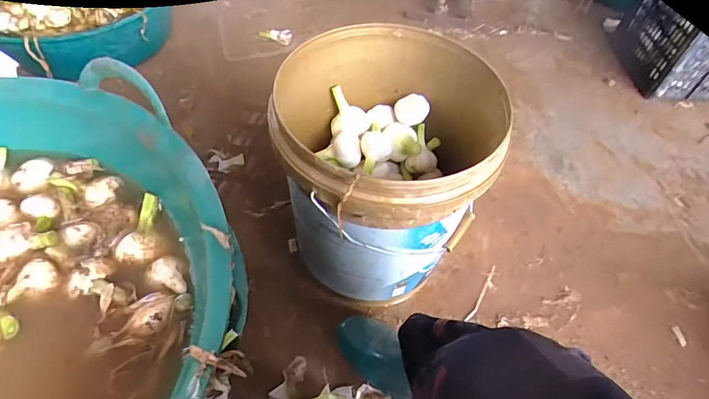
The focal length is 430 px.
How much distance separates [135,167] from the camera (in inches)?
21.98

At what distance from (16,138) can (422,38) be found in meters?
0.58

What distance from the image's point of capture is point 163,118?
47.9 centimetres

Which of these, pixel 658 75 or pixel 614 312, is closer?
pixel 614 312

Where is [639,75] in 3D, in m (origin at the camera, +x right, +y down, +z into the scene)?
(1.136, -0.496, 1.707)

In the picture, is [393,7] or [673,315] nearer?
[673,315]

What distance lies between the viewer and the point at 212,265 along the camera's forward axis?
0.40 m

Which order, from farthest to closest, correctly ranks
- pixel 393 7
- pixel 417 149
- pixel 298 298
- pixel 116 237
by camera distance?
pixel 393 7
pixel 298 298
pixel 417 149
pixel 116 237

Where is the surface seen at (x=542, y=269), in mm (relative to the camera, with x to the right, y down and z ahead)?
(416, 156, 945)

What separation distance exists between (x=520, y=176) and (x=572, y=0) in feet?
3.44

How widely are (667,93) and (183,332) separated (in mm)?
1987

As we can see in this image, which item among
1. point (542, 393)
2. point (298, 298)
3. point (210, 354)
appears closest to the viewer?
point (542, 393)

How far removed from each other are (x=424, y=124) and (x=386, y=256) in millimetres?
262

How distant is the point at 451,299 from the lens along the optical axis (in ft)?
2.73

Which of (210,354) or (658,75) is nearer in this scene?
(210,354)

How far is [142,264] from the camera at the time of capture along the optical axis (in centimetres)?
47.6

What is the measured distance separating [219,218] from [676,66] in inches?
68.75

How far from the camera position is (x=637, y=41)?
5.377 ft

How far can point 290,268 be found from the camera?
81.7cm

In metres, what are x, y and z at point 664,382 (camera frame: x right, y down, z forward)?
(0.578, 0.341, 0.796)

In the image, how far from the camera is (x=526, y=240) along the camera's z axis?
3.311 ft

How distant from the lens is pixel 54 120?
549 millimetres

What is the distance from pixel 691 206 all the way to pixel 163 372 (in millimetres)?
1715
